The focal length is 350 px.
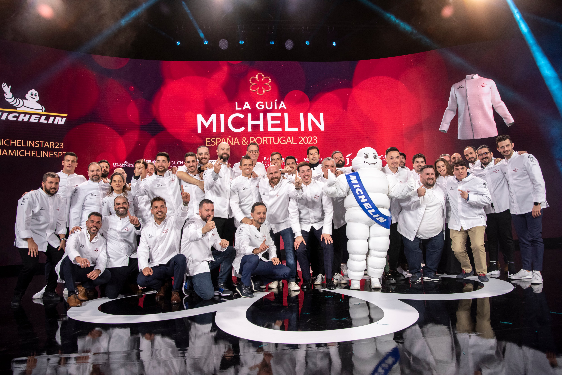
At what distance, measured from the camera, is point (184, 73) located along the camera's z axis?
726 centimetres

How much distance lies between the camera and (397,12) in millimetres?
7477

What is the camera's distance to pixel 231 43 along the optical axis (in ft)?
24.6

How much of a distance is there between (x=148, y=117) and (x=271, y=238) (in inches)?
172

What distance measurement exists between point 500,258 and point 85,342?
6.30 meters

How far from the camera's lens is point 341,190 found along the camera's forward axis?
388 centimetres

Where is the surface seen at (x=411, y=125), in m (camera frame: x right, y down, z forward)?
(2.69, -1.28, 7.29)

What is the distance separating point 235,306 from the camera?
3.33 metres

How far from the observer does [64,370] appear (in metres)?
2.08

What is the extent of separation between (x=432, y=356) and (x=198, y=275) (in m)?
2.39

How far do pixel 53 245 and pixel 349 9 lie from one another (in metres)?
6.89

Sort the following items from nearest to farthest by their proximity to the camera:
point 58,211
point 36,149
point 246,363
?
1. point 246,363
2. point 58,211
3. point 36,149

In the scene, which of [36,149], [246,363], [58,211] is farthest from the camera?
[36,149]

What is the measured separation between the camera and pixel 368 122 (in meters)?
7.37

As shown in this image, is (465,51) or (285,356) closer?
(285,356)

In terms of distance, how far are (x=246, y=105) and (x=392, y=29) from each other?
3.57 m

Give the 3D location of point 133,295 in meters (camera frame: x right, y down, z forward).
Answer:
(-1.69, 1.24, 4.03)

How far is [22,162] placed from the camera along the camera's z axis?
20.7 feet

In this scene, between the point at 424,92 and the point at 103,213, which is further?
the point at 424,92

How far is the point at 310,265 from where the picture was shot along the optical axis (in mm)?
4605

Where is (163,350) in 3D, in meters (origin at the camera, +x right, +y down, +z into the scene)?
(-0.77, 1.07, 2.31)

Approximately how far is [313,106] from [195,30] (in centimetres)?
292

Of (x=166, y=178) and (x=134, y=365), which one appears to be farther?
(x=166, y=178)
